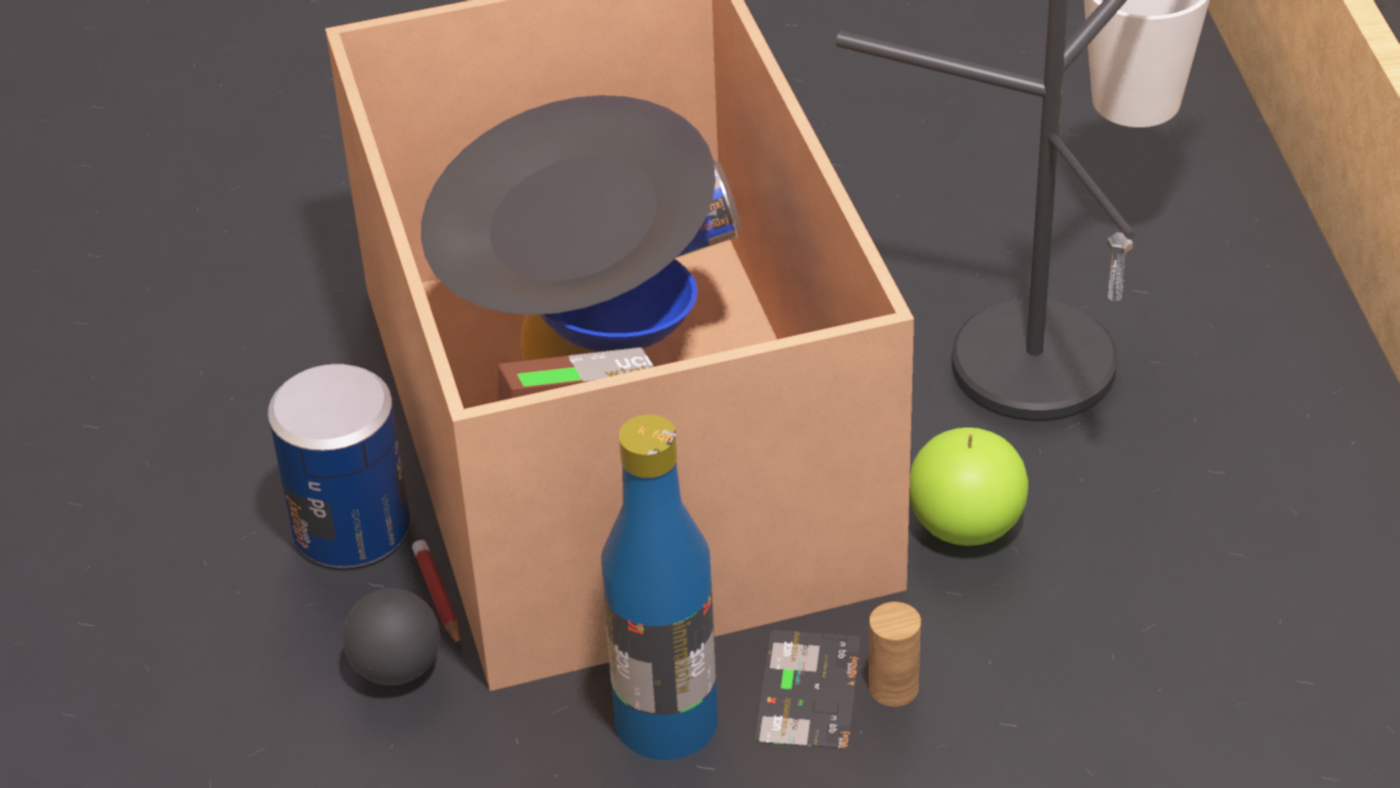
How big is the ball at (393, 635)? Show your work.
True size ≈ 5.6 cm
Endpoints: (348, 658), (434, 615)
Apparent size = √((434 − 348)² + (658 − 615)²) = 96 px
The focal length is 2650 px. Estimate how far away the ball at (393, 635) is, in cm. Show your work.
Depth = focal length × true size / apparent size = 2650 × 5.6 / 96 = 154.6 cm
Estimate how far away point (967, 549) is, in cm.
163.5
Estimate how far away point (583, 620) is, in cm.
154.8
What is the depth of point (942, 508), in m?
1.599
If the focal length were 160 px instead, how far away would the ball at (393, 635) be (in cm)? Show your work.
Depth = focal length × true size / apparent size = 160 × 5.6 / 96 = 9.3 cm
